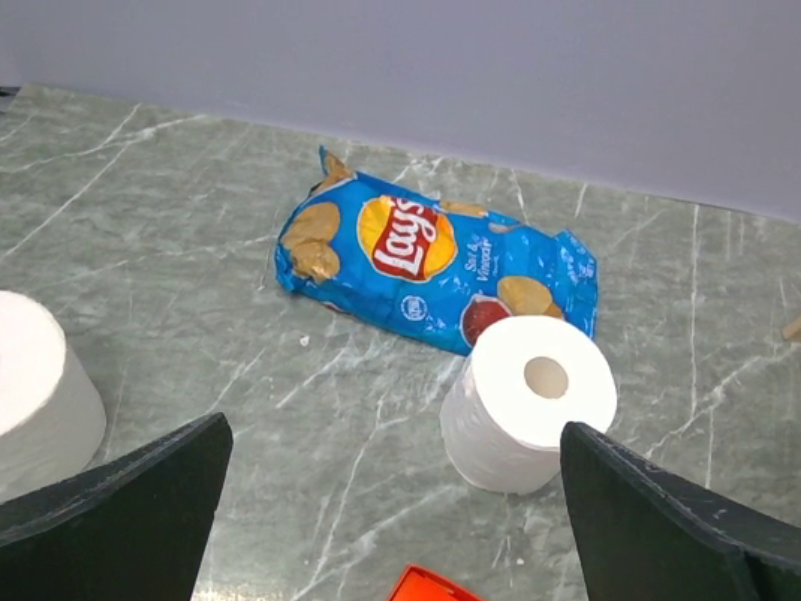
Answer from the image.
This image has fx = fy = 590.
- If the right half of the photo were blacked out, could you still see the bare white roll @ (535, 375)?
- No
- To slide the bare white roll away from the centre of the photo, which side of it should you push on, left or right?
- Left
